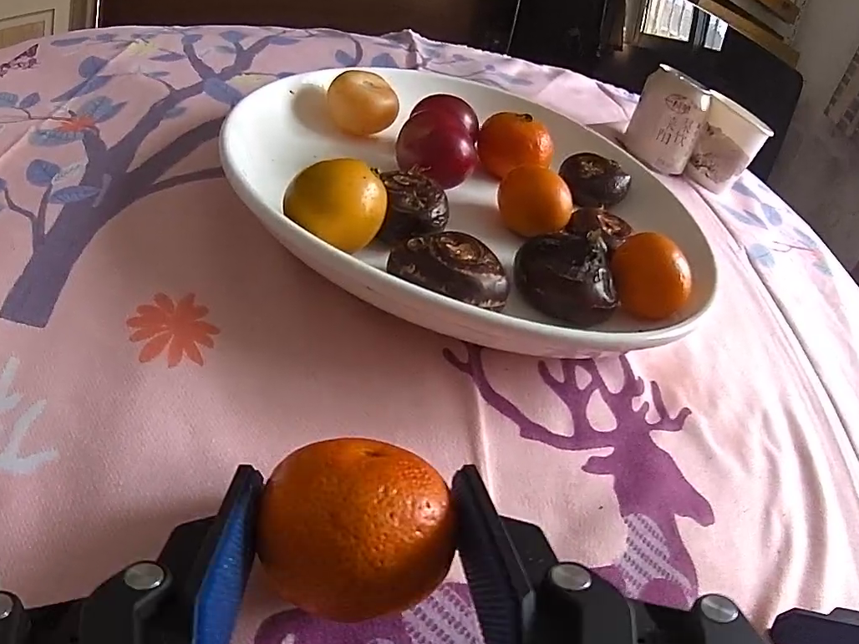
which one closer to camera, the white oval plate or the orange tangerine?
=> The orange tangerine
With the gripper opened to 8 centimeters, will the orange tangerine fit between the fingers?
=> Yes
Give an estimate of the distance between the white oval plate at (271,138) and the orange tangerine at (357,526).
=> 21.3 centimeters
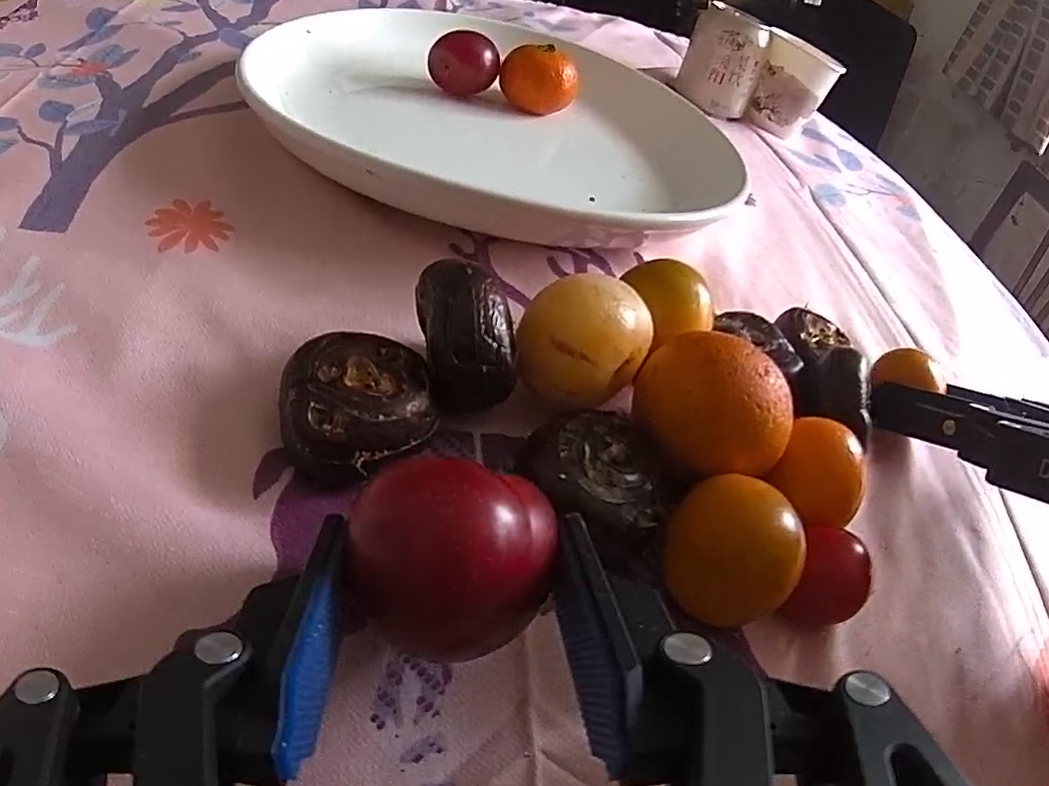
With the gripper opened to 1.6 centimeters, will the dark red plum fit between the fingers?
=> No
